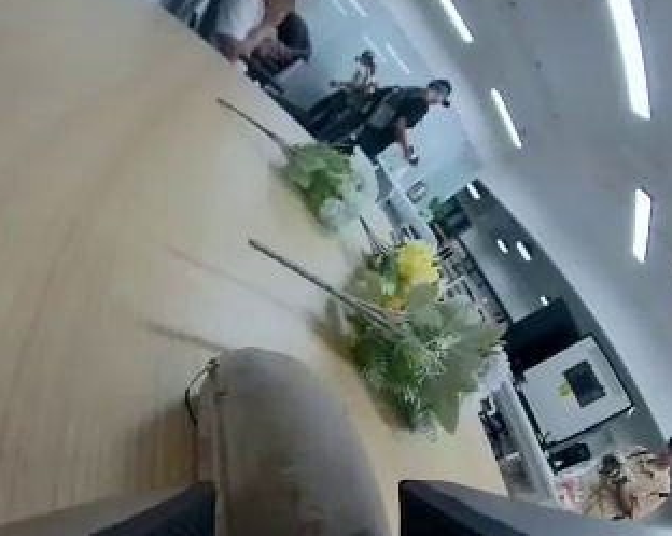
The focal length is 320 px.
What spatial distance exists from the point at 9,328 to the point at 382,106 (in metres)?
2.863

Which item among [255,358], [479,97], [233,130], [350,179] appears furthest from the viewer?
[479,97]

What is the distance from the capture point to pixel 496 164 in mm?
5522

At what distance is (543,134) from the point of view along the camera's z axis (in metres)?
4.596

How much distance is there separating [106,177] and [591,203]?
5713 millimetres

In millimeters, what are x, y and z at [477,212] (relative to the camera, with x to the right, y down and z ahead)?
(2456, -1017, 5556)

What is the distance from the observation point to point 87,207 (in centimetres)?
15.8

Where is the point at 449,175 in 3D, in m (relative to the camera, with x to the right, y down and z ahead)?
(2.022, -1.690, 5.757)

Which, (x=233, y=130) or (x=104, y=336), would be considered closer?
(x=104, y=336)

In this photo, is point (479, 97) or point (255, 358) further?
point (479, 97)

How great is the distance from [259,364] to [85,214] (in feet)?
0.461

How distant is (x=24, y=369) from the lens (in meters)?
0.087

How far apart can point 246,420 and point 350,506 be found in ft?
0.137

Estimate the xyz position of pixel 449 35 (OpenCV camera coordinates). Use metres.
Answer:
(1.678, -3.476, 4.338)

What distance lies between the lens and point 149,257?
0.581 ft

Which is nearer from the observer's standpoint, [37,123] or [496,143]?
[37,123]

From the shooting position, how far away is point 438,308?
12.13 inches

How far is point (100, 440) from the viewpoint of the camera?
0.095m

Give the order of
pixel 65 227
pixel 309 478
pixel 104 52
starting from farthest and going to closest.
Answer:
pixel 104 52 > pixel 65 227 > pixel 309 478

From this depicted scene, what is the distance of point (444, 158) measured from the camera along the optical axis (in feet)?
18.200

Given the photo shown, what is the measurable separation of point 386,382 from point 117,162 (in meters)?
0.294

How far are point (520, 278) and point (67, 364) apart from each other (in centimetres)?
544.2

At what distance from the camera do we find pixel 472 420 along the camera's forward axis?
53.8cm
